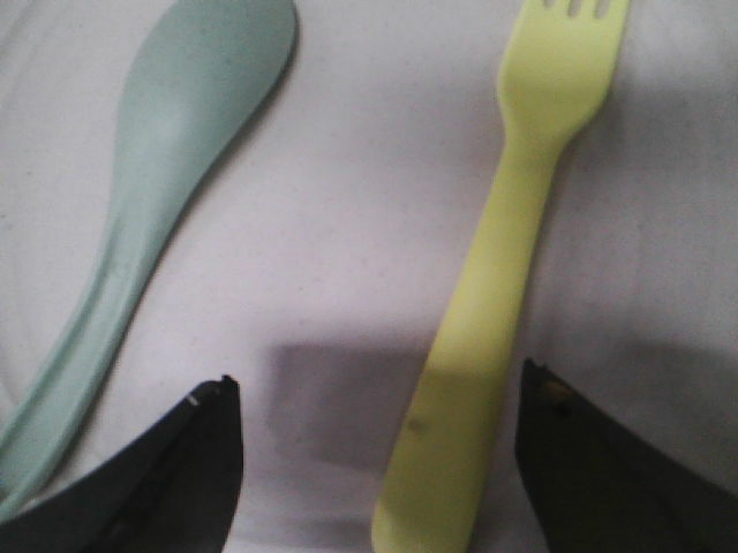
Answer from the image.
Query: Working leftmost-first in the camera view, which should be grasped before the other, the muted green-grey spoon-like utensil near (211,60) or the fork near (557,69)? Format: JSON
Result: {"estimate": "the muted green-grey spoon-like utensil"}
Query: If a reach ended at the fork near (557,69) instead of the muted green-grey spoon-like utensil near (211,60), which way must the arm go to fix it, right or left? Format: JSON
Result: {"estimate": "left"}
